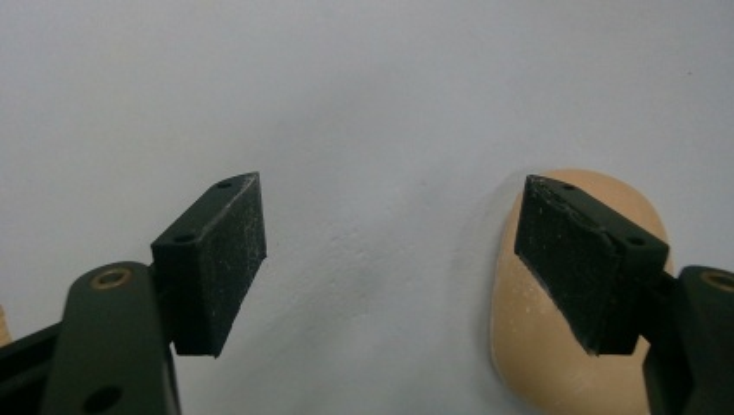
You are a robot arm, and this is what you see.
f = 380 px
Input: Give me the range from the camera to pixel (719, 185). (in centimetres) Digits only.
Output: 16.6
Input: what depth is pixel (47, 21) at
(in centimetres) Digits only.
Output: 21.3
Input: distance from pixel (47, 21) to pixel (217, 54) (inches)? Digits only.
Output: 4.1
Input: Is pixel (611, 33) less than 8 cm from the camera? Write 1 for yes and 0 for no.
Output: 0
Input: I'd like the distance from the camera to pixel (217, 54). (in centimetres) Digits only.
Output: 20.1
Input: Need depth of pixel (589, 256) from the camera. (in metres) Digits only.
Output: 0.079
